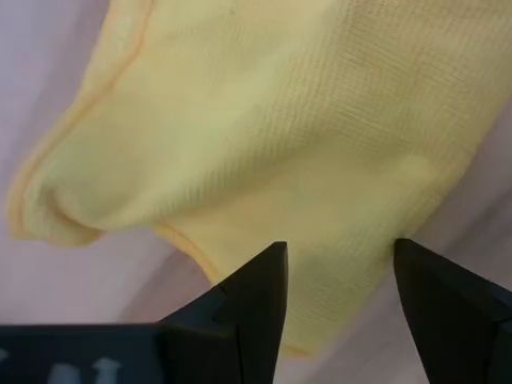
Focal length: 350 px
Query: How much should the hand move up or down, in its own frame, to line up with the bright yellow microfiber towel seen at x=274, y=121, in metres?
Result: Up by 0.041 metres
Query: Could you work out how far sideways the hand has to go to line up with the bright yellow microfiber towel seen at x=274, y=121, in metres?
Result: Left by 0.020 metres
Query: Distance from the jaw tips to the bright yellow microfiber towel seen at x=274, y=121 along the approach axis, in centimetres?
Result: Roughly 1.0 centimetres
